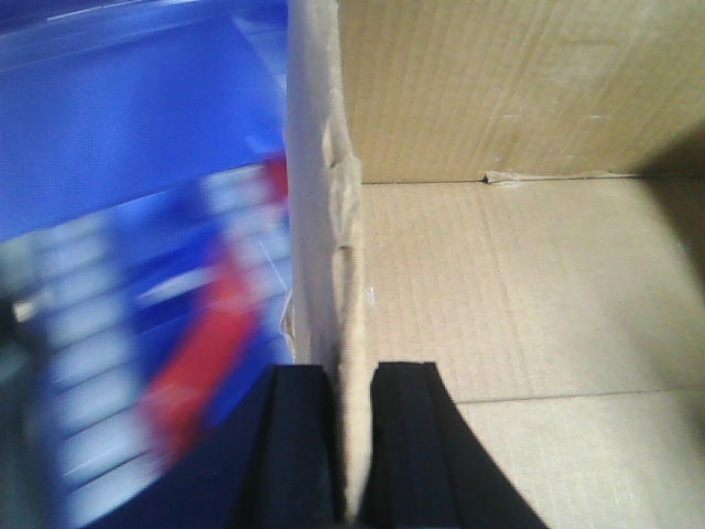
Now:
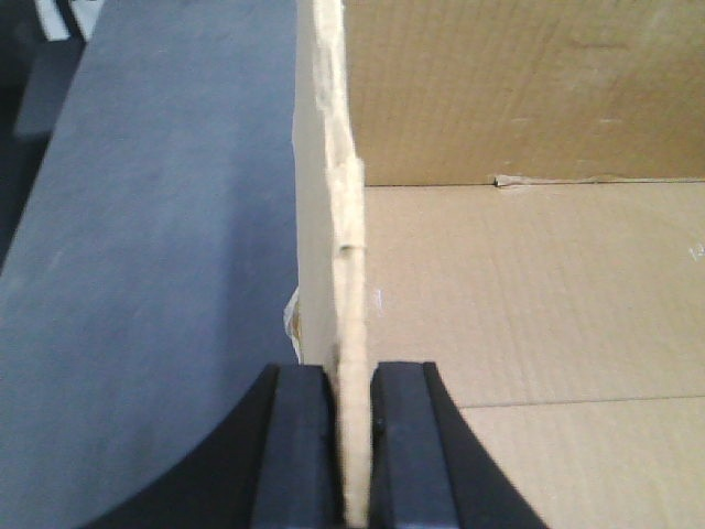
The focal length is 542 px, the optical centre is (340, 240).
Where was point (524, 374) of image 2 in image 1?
[516, 369]
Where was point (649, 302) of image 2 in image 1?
[637, 297]
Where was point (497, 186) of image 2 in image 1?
[487, 183]
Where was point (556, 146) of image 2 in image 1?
[546, 144]
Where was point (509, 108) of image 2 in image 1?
[499, 107]
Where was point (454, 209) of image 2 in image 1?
[446, 207]
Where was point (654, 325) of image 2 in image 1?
[642, 320]
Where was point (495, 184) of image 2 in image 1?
[485, 181]
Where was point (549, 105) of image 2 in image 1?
[538, 104]
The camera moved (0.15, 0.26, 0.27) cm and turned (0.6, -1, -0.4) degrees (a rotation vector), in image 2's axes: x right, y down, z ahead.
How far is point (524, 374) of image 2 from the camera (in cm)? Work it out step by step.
Match in image 1: (516, 369)
Lens distortion: small
Corrected for the turn = (516, 369) rotated by (-0.6, 1, 0.4) degrees = (526, 377)
Shift in y = 377 - 374 = 3 px, too small to triangulate
Depth by eye: about 30.0 cm
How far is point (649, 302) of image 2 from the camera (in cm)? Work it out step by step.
Match in image 1: (637, 297)
Lens distortion: small
Corrected for the turn = (637, 297) rotated by (-0.6, 1, 0.4) degrees = (649, 305)
Shift in y = 305 - 302 = 3 px, too small to triangulate
Depth by eye: about 33.0 cm
